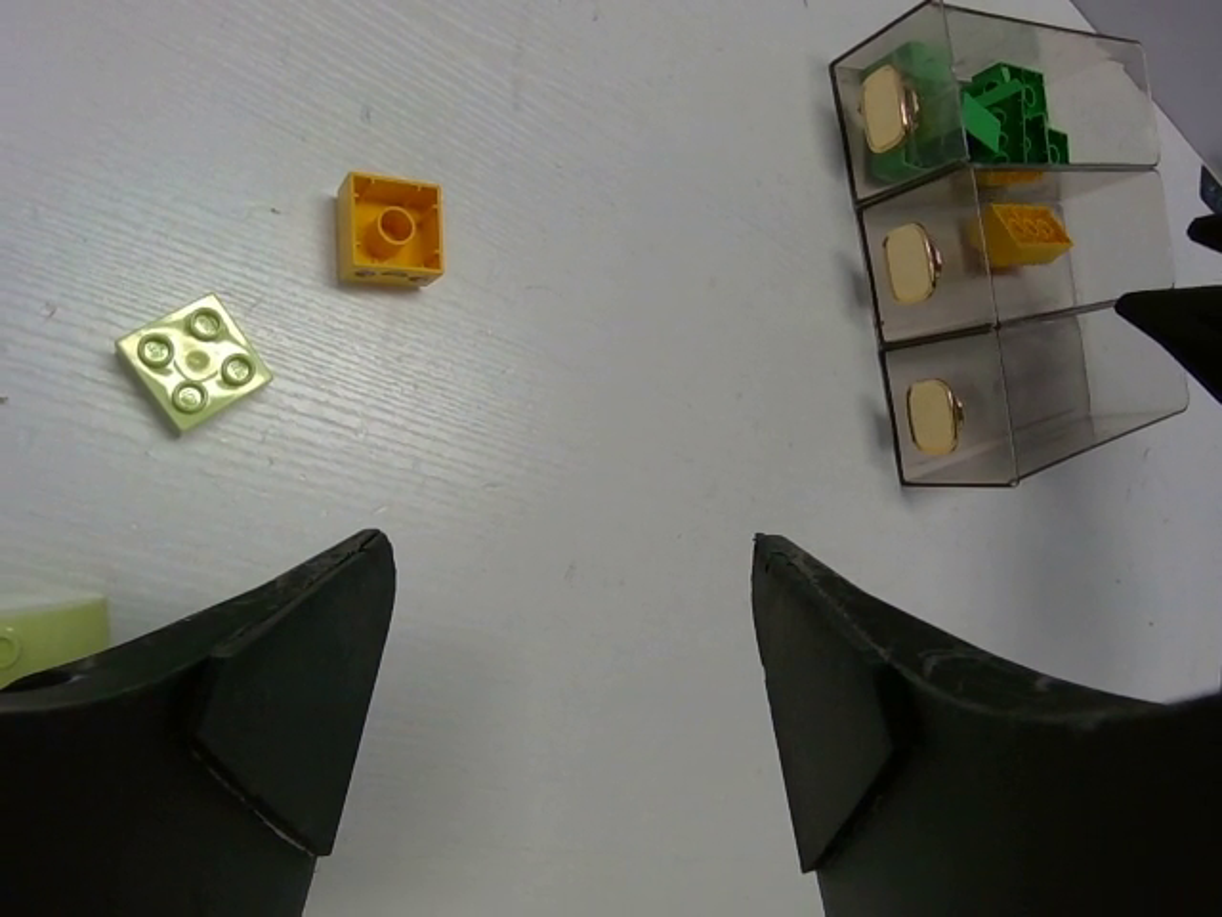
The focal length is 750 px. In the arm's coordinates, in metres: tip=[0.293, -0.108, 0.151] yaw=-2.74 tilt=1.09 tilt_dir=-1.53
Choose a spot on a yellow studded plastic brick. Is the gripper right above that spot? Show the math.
Yellow studded plastic brick: pixel (193, 358)
Spot straight below the gripper: (365, 544)
Offset right in the image ≈ -0.059 m
Offset up in the image ≈ 0.055 m
Image right, in the arm's axes = (cos(yaw), sin(yaw)) = (cos(-2.74), sin(-2.74)) = (-0.920, -0.391)
Image up, in the arm's axes = (-sin(yaw), cos(yaw)) = (0.391, -0.920)
Move = offset right * image right + offset up * image up = -0.059 * (-0.920, -0.391) + 0.055 * (0.391, -0.920) = (0.076, -0.028) m
Target = tip + move = (0.293, -0.108) + (0.076, -0.028) = (0.369, -0.136) m
Length of the move = sqrt(0.076^2 + (-0.028)^2) = 0.081 m
Lined up (within 0.02 m)? 0.081 >= 0.02, so no
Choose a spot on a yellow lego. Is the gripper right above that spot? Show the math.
Yellow lego: pixel (388, 218)
Spot straight below the gripper: (365, 544)
Offset right in the image ≈ -0.001 m
Offset up in the image ≈ 0.112 m
Image right, in the arm's axes = (cos(yaw), sin(yaw)) = (cos(-2.74), sin(-2.74)) = (-0.920, -0.391)
Image up, in the arm's axes = (-sin(yaw), cos(yaw)) = (0.391, -0.920)
Move = offset right * image right + offset up * image up = -0.001 * (-0.920, -0.391) + 0.112 * (0.391, -0.920) = (0.045, -0.103) m
Target = tip + move = (0.293, -0.108) + (0.045, -0.103) = (0.338, -0.211) m
Length of the move = sqrt(0.045^2 + (-0.103)^2) = 0.112 m
Lined up (within 0.02 m)? 0.112 >= 0.02, so no
